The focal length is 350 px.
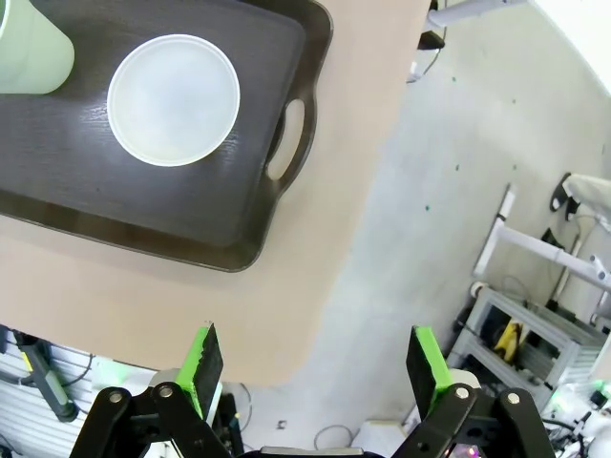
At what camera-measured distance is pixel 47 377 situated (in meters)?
0.444

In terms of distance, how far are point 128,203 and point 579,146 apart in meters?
2.448

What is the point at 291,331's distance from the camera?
16.65 inches

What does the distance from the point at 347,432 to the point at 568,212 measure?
1.984 m

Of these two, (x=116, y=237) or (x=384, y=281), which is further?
(x=384, y=281)

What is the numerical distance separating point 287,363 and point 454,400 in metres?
0.377

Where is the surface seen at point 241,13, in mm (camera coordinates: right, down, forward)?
(-67, -222, 296)

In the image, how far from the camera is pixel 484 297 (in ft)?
5.531

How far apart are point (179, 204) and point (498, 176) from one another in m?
1.686

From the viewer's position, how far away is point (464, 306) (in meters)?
1.781

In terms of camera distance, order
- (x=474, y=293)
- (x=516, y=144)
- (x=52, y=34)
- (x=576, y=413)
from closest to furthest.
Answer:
1. (x=52, y=34)
2. (x=576, y=413)
3. (x=516, y=144)
4. (x=474, y=293)

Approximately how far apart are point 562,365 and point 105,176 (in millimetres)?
1733

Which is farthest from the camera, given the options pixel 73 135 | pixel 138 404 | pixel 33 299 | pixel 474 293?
pixel 474 293

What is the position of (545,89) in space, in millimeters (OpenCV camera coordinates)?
(1339, -816, 1498)

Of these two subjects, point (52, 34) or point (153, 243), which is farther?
point (153, 243)

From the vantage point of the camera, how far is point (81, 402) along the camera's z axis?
20.10 inches

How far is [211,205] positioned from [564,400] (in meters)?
1.742

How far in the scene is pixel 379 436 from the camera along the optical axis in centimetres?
169.1

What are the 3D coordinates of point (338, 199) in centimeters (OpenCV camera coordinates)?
(3.5, -3.9, 38.9)

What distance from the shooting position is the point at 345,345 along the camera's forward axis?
5.360ft

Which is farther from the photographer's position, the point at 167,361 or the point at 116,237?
the point at 167,361

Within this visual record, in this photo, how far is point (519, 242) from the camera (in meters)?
1.465

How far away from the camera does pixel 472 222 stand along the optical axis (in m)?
1.618
